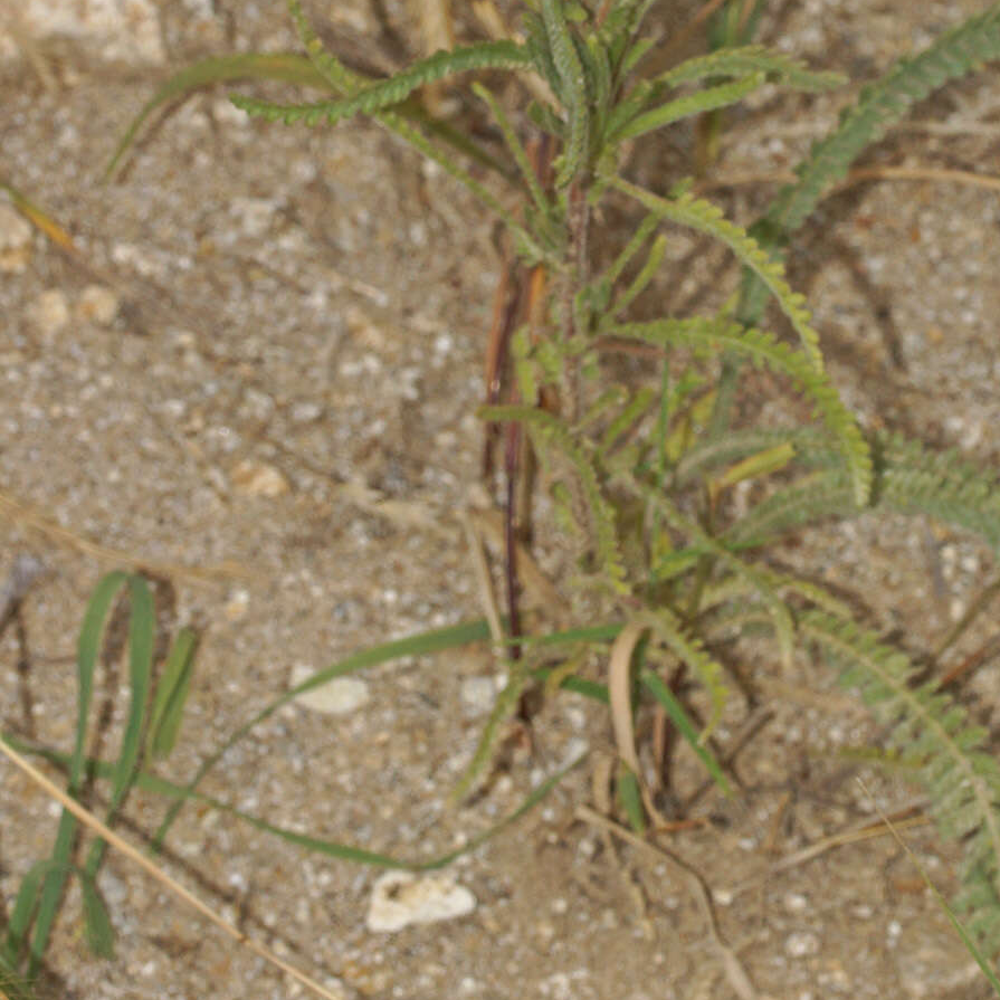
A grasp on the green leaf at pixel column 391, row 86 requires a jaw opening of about 0.5 cm.
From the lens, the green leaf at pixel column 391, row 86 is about 44.9 cm away.
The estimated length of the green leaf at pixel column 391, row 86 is 5.0 cm.
